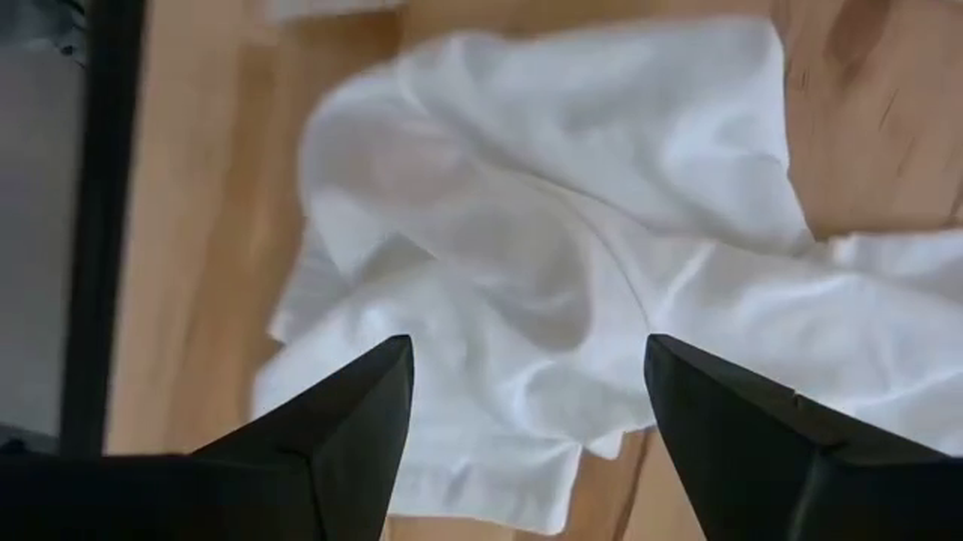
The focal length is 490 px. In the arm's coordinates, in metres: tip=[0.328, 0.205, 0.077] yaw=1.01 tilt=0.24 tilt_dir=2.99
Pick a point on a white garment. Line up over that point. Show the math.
White garment: at (572, 257)
Going straight down, the gripper lands at: (530, 291)
Error right in the image: about 0.015 m
Error up in the image: about 0.013 m
Image right, in the arm's axes = (cos(yaw), sin(yaw)) = (cos(1.01), sin(1.01)) = (0.532, 0.847)
Image up, in the arm's axes = (-sin(yaw), cos(yaw)) = (-0.847, 0.532)
Move = error right * image right + error up * image up = 0.015 * (0.532, 0.847) + 0.013 * (-0.847, 0.532) = (-0.003, 0.020) m
New position = tip + move = (0.328, 0.205) + (-0.003, 0.020) = (0.325, 0.225) m
Distance to move = sqrt((-0.003)^2 + 0.020^2) = 0.02022 m
Lined up to begin with (within 0.02 m)? 0.02022 >= 0.02, so no
